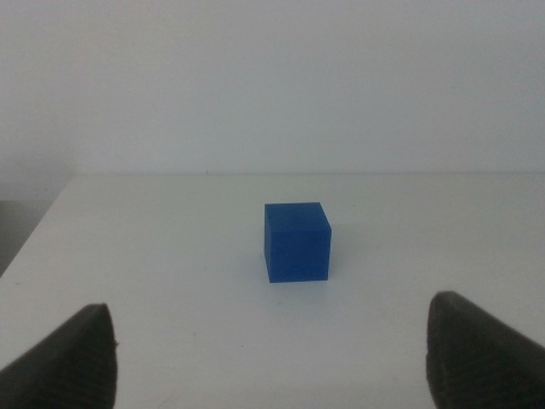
[INFO] the blue cube at column 295, row 241 camera range: 16.4 inches
[INFO] 3D distance between the spot at pixel column 145, row 253 and the blue cube at column 295, row 241: 6.0 inches
[INFO] lens-to-spot at pixel column 38, row 375 distance: 3.3 inches
[INFO] depth reading for the spot at pixel column 458, row 288: 17.0 inches
[INFO] distance from camera to the spot at pixel column 145, row 253: 18.9 inches
[INFO] depth of the spot at pixel column 521, row 132: 25.0 inches
[INFO] depth offset the spot at pixel column 475, row 84 relative to the spot at pixel column 467, row 277: 6.3 inches
[INFO] the spot at pixel column 439, row 202 z-depth: 22.9 inches
